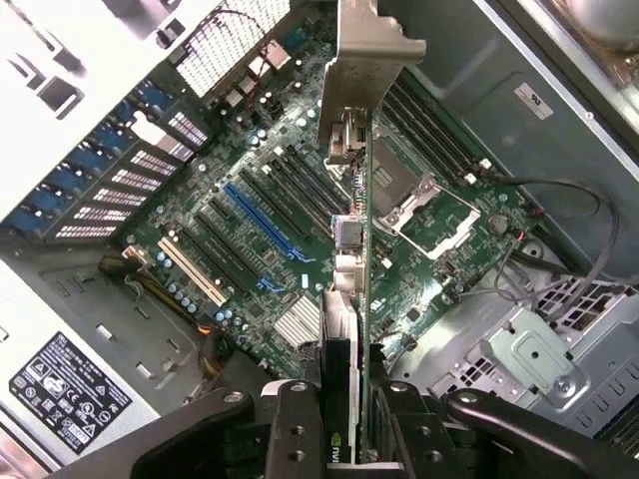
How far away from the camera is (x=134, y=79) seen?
236 millimetres

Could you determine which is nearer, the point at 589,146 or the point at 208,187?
the point at 589,146

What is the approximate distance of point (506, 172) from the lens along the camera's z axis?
0.388 metres

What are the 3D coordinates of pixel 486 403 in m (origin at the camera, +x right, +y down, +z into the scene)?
(0.043, 0.041, 0.099)

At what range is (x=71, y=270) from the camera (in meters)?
0.296

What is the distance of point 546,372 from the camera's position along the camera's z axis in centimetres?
31.9

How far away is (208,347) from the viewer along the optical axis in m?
0.325

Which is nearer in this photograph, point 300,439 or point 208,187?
point 300,439

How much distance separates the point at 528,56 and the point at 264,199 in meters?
0.239

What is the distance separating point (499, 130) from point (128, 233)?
36.3 centimetres

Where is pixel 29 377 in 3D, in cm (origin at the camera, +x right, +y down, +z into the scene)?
(-18.3, 8.4, 24.6)

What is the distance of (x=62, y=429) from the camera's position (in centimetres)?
24.7

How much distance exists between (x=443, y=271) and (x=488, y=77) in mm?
182

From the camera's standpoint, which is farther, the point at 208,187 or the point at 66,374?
the point at 208,187

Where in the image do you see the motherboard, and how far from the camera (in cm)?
(251,200), 38.7 cm

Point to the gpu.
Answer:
(349, 250)

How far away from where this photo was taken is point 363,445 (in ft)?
0.389

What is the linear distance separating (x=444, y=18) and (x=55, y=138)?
276 millimetres

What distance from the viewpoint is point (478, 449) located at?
9.7 centimetres
